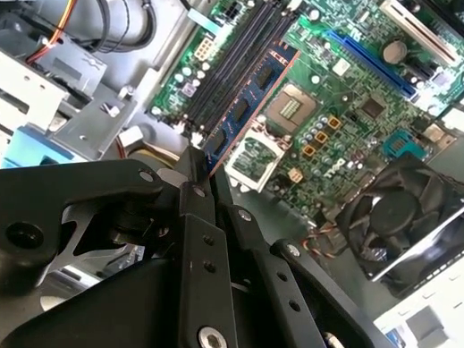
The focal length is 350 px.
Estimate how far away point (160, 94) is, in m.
0.36
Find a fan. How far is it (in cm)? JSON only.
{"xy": [410, 201], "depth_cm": 28.5}
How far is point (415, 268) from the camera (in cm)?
26.7
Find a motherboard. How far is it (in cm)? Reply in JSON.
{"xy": [380, 36], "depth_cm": 32.0}
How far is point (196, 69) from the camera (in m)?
0.34
